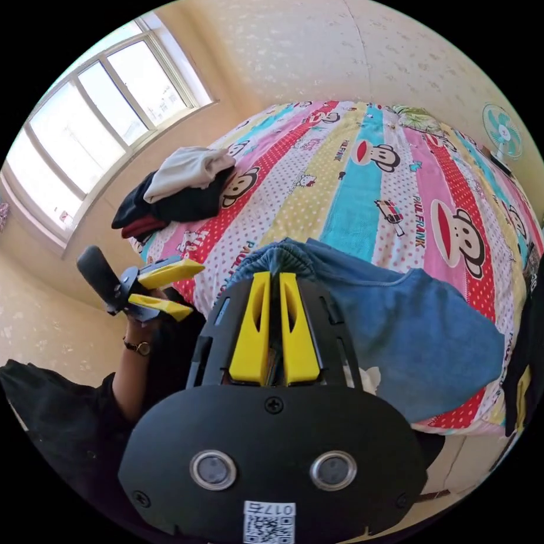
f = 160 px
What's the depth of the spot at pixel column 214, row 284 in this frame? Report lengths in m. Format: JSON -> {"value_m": 0.314}
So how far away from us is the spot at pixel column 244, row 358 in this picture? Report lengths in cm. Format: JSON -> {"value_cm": 6.2}
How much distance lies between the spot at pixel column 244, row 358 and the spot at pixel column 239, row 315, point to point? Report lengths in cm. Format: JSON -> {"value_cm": 2.4}
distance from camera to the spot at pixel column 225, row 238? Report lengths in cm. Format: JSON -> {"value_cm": 36.4}
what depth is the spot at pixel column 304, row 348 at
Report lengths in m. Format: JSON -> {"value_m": 0.067}
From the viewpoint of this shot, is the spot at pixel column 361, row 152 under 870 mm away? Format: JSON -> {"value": true}
